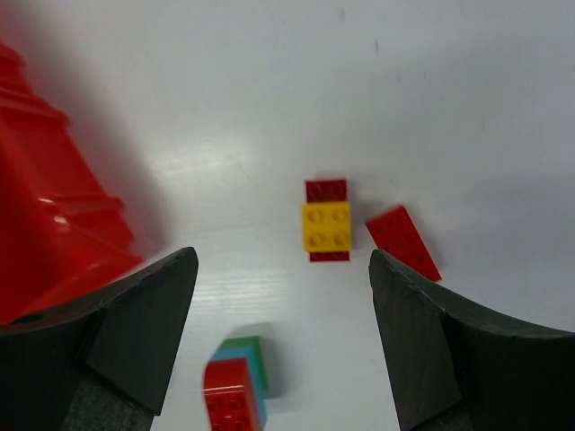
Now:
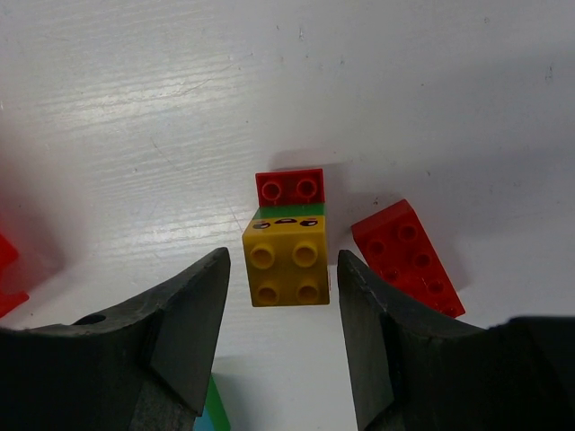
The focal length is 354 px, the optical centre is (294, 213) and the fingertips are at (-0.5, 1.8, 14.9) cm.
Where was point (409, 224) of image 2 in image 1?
[403, 219]
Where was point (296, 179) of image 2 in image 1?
[330, 185]
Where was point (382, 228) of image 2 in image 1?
[384, 220]
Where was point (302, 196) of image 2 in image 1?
[334, 195]
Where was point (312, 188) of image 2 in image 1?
[340, 190]
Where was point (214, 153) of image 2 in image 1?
[277, 169]
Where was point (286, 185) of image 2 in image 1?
[324, 188]
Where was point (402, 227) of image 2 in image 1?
[399, 221]
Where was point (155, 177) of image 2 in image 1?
[236, 186]
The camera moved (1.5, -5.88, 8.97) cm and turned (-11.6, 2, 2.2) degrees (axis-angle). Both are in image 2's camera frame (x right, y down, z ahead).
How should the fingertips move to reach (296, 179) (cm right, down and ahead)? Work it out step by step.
In image 1: (330, 185)
Lens distortion: small
Without the rotation = (330, 185) rotated by (11.6, -2, -2.2) degrees = (316, 110)
Parallax in y = 110 - 179 = -69 px
Pixels from centre = 110 - 213 = -103 px
Depth = (focal length · move down - pixels from centre · move ahead) / parallax = (354 · (-5.88) - (-103) · 8.97) / (-69) = (-2081.52 - (-923.91)) / (-69) = -1157.61 / (-69) = 16.8 cm
Right of the camera = (x - centre x) · depth / focal length = (296 - 294) · 16.8 / 354 = 0.1 cm
Down from the camera = (y - centre y) · depth / focal length = (179 - 213) · 16.8 / 354 = -1.6 cm
Offset = (right, down, depth) - fingertips = (0.1, -1.6, 16.8) - (-0.5, 1.8, 14.9) = (0.6, -3.4, 1.9) cm
Between the fingers? no
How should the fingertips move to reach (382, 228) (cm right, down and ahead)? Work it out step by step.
In image 1: (384, 220)
Lens distortion: small
Without the rotation = (384, 220) rotated by (11.6, -2, -2.2) degrees = (371, 145)
Parallax in y = 145 - 228 = -83 px
Pixels from centre = 145 - 213 = -68 px
Depth = (focal length · move down - pixels from centre · move ahead) / parallax = (354 · (-5.88) - (-68) · 8.97) / (-83) = (-2081.52 - (-609.96)) / (-83) = -1471.56 / (-83) = 17.7 cm
Right of the camera = (x - centre x) · depth / focal length = (382 - 294) · 17.7 / 354 = 4.4 cm
Down from the camera = (y - centre y) · depth / focal length = (228 - 213) · 17.7 / 354 = 0.8 cm
Offset = (right, down, depth) - fingertips = (4.4, 0.8, 17.7) - (-0.5, 1.8, 14.9) = (4.9, -1.0, 2.8) cm
Between the fingers? no
